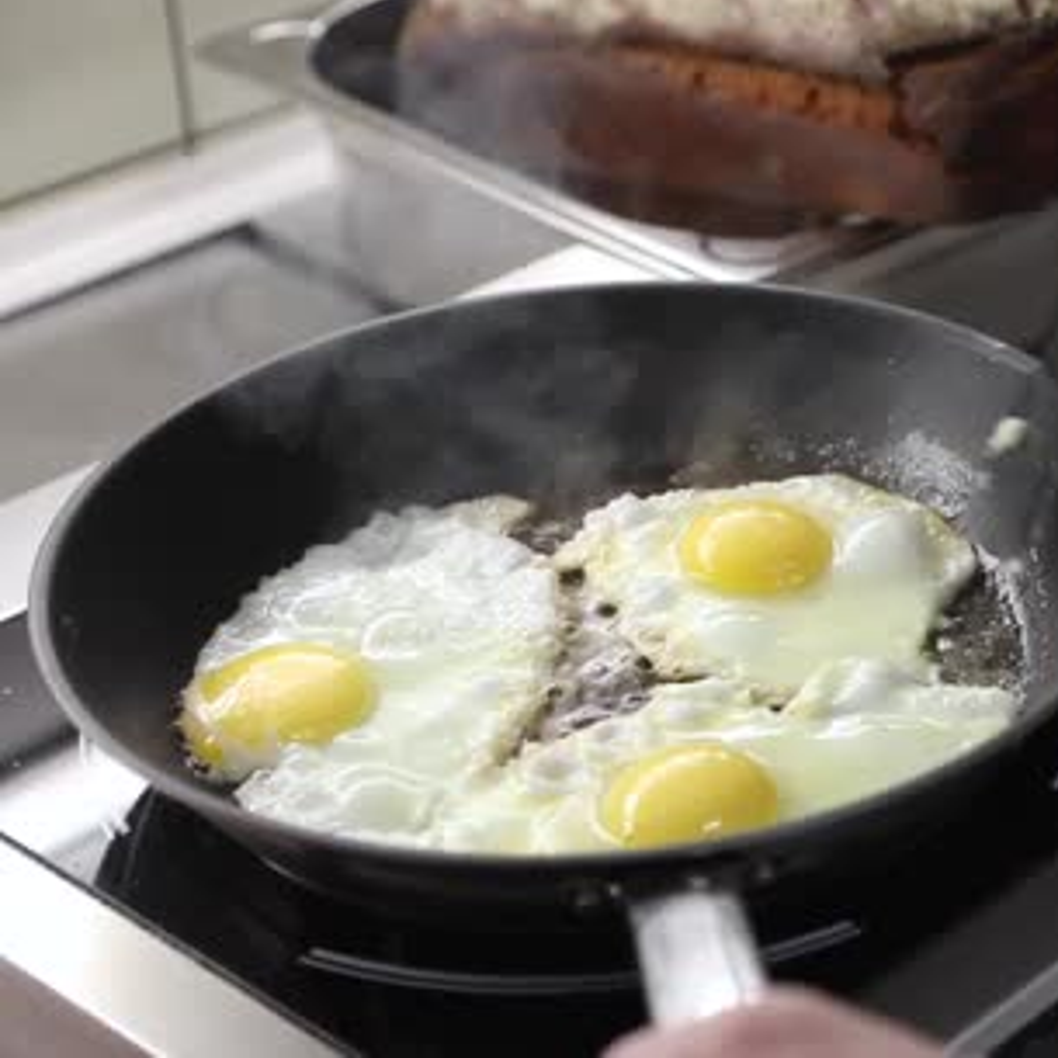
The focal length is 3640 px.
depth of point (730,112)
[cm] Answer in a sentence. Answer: Along the camera's viewing axis, point (730,112) is 114.1 cm out.
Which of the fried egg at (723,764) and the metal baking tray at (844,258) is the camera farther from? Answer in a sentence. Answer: When the fried egg at (723,764) and the metal baking tray at (844,258) are compared by camera distance, the farther is the metal baking tray.
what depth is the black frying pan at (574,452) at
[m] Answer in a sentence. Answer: The black frying pan at (574,452) lies at roughly 0.988 m from the camera.
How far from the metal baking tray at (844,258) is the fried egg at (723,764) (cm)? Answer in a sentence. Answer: The distance separating the fried egg at (723,764) and the metal baking tray at (844,258) is roughly 28.1 cm.
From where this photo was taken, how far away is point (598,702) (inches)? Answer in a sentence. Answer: Seen from the camera, point (598,702) lies at a depth of 35.3 in.
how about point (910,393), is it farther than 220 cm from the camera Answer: nope
